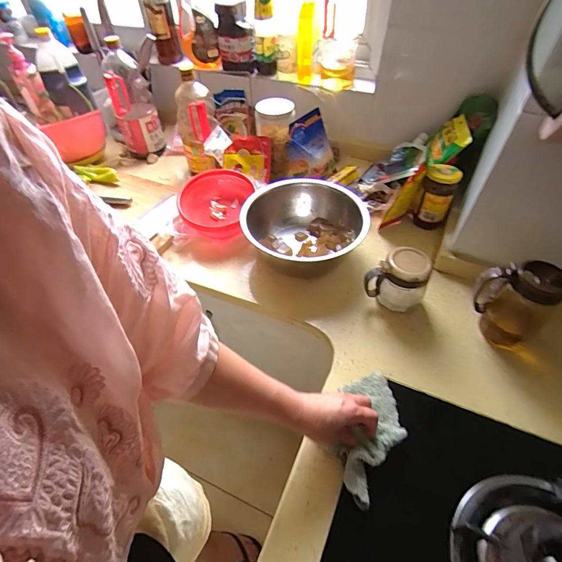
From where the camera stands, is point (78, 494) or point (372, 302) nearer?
point (78, 494)

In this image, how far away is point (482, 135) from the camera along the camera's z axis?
2.290 ft

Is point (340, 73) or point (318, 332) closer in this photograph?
point (318, 332)

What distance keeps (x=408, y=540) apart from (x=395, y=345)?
17.50 inches

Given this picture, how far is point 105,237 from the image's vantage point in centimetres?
24.4

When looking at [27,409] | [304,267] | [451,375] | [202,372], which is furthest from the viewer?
[304,267]

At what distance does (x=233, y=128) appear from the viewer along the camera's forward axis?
3.226 ft

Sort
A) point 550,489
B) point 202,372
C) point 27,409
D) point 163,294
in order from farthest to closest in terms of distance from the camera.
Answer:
1. point 550,489
2. point 202,372
3. point 163,294
4. point 27,409

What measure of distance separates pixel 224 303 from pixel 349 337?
305 millimetres

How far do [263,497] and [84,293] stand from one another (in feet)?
3.591

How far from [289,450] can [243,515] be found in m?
0.237

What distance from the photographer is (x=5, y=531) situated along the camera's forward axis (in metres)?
0.158

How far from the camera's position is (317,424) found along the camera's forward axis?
0.433 metres

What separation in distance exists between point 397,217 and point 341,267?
0.202 meters

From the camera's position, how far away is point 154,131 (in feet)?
3.109

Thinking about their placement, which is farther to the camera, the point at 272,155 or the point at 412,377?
the point at 272,155

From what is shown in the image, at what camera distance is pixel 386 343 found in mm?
598

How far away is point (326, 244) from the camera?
73.6cm

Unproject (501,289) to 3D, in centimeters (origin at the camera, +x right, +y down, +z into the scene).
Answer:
(33.1, 1.4, 53.7)

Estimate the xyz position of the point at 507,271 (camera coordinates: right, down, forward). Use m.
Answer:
(0.328, -0.013, 0.519)

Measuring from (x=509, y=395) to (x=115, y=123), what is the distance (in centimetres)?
113.7

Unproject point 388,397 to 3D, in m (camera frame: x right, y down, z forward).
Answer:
(0.161, 0.175, 0.529)

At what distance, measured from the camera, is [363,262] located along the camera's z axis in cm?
71.7
